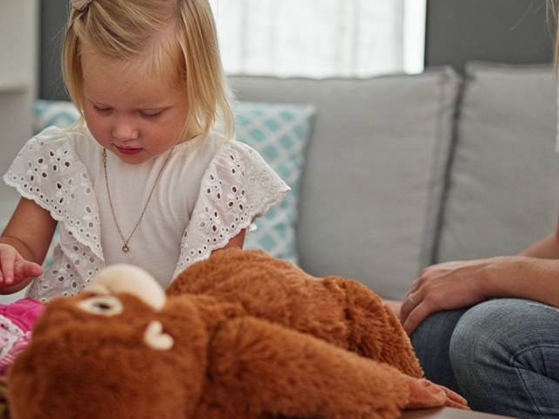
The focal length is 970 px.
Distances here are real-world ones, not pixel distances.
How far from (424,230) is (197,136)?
0.96 meters

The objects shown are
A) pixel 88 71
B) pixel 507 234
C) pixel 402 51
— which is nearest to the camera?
pixel 88 71

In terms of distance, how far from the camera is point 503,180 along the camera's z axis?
2154mm

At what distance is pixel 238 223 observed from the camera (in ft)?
4.38

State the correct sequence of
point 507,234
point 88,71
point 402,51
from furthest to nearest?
point 402,51 > point 507,234 > point 88,71

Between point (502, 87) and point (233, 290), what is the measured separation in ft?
4.86

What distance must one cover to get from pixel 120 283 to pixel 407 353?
0.33 m

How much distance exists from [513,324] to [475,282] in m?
0.15

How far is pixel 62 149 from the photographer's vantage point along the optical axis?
4.63 feet

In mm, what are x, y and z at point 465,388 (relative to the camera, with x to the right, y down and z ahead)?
(248, 239, 1314)

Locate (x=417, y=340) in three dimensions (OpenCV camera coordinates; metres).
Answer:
(0.21, 0.20, 1.47)

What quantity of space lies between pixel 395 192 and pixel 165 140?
3.42 ft

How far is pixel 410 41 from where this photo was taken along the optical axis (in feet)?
8.98

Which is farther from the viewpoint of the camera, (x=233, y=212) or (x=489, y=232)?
(x=489, y=232)

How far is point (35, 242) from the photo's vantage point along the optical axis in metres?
1.40

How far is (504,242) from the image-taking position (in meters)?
2.13

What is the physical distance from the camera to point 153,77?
48.2 inches

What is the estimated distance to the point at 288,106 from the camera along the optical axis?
2.33m

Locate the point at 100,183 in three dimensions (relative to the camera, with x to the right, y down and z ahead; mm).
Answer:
(-260, -37, 1404)

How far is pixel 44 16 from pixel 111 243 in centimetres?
198

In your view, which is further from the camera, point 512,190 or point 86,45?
point 512,190

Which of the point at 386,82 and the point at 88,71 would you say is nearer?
the point at 88,71

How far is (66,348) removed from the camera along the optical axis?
0.73m
